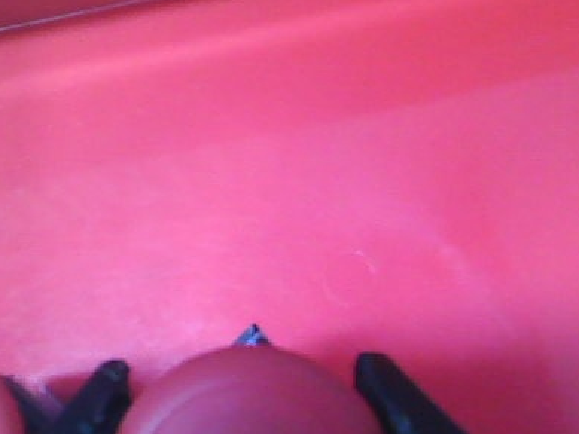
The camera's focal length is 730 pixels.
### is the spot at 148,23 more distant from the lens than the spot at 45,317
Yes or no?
yes

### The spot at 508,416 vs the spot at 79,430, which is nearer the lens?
spot at 79,430

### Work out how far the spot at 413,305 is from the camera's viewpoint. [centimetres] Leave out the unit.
21.0

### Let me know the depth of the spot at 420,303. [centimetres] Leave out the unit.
21.0

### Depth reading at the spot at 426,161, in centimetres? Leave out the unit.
22.4

